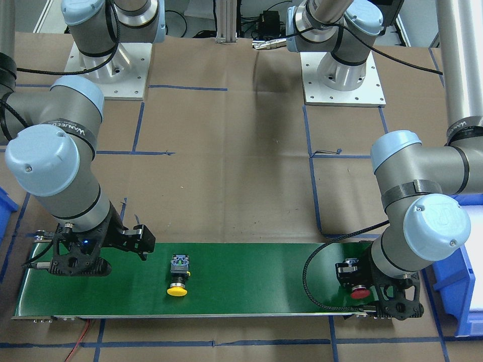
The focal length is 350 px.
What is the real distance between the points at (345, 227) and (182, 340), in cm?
46.7
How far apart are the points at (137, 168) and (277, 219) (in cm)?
39.8
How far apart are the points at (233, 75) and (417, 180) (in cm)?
78.5
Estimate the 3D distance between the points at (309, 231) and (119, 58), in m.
0.746
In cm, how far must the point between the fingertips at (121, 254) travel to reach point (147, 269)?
8.6
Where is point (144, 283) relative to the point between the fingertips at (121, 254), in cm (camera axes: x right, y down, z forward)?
2.9, 7.0, 4.9
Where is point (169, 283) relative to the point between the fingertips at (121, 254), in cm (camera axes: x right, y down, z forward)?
8.2, 6.9, 4.6
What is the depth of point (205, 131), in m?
1.005
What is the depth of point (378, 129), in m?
1.040
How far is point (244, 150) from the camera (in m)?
0.986
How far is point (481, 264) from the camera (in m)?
0.819
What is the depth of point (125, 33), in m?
0.933
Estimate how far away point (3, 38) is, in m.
0.502
